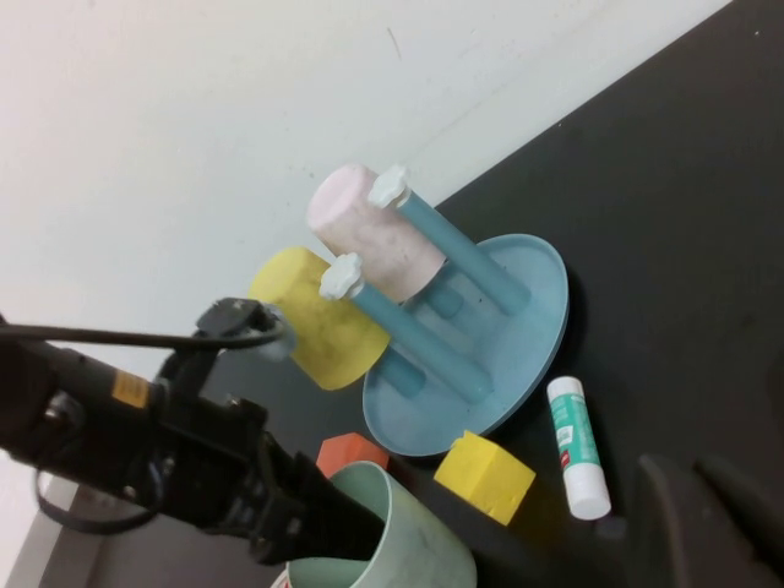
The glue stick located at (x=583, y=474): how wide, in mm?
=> 16
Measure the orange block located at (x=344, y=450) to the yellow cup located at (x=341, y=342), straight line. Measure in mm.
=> 68
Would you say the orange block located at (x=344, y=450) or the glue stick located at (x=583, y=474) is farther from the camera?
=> orange block
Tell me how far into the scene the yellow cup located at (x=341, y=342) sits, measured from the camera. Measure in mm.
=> 409
